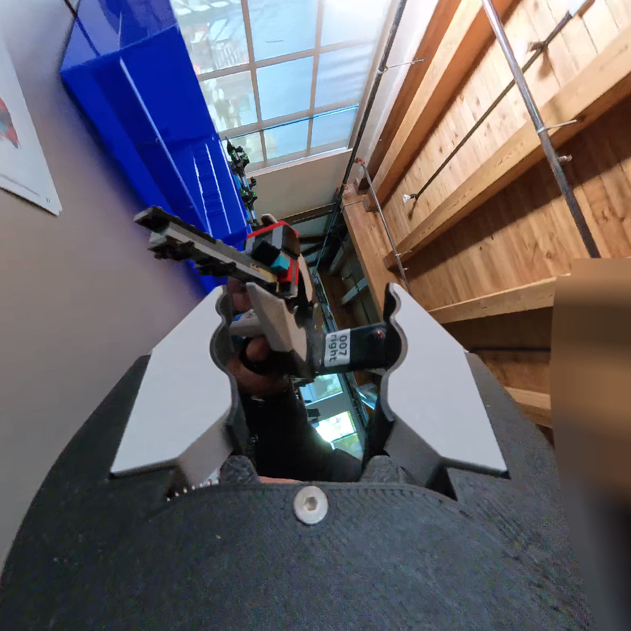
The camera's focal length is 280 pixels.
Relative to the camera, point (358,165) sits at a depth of 4960mm.
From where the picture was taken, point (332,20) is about 2652mm away.
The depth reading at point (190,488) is 65mm.
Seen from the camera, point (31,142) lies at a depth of 166mm.
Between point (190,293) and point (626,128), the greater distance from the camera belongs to point (626,128).
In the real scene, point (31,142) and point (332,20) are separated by 3668mm, point to point.
